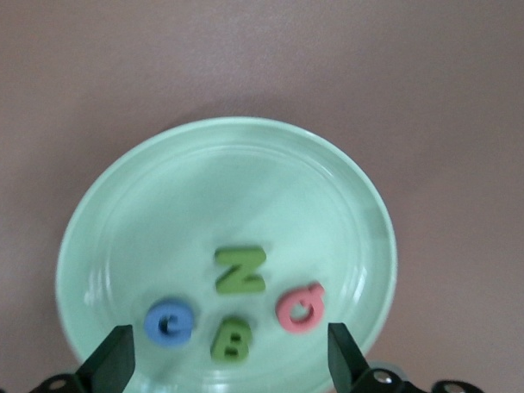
Estimate the distance from the camera to the green plate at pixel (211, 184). Answer in a sentence. Its depth is about 7.8 inches.
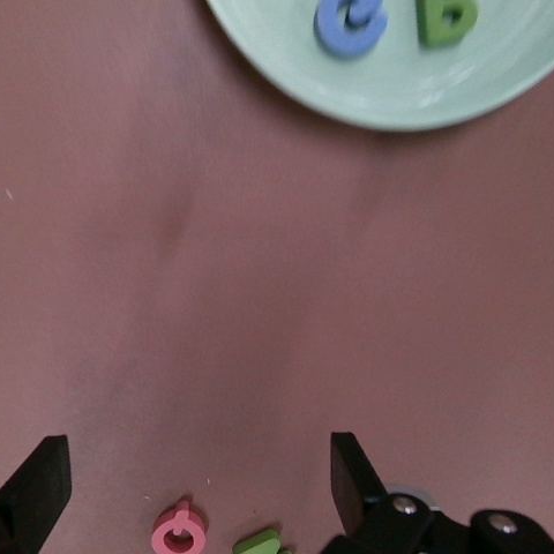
Estimate the distance from the camera to the pale green plate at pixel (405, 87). Answer in a sentence. Its depth is about 8.3 inches.
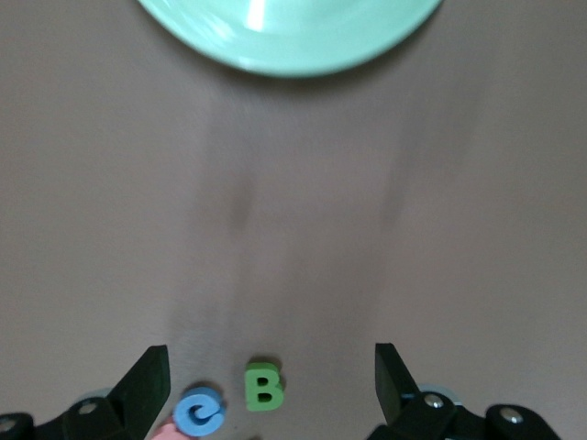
Estimate the distance from the camera to the green plate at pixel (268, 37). Answer in a sentence. Its depth is about 7.8 inches.
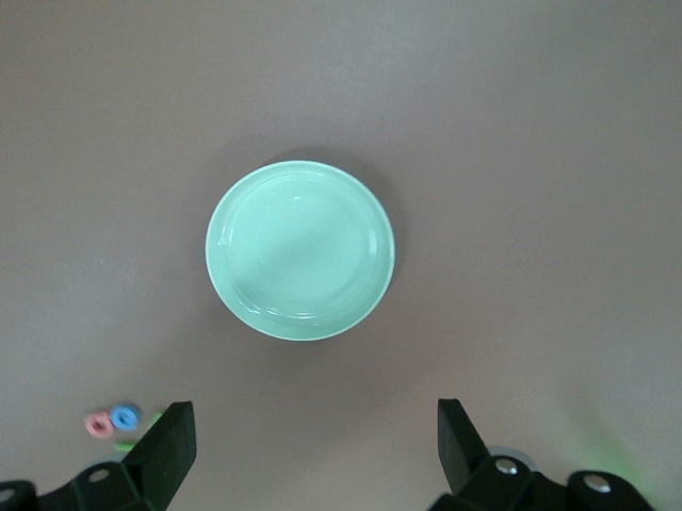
Estimate the distance from the camera to the green plate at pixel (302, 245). Answer in a sentence. Its depth is about 17.9 inches.
